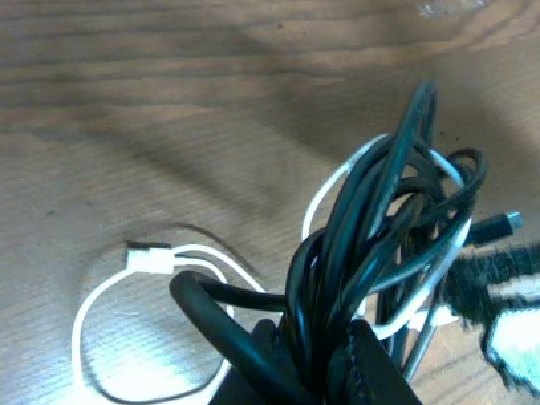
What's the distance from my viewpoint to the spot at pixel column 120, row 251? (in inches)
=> 10.3 in.
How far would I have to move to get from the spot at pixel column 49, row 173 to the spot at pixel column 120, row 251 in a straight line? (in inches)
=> 2.3 in.
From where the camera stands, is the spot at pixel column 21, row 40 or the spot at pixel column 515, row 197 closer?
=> The spot at pixel column 21, row 40.
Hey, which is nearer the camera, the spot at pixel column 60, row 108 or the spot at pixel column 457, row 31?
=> The spot at pixel column 60, row 108.
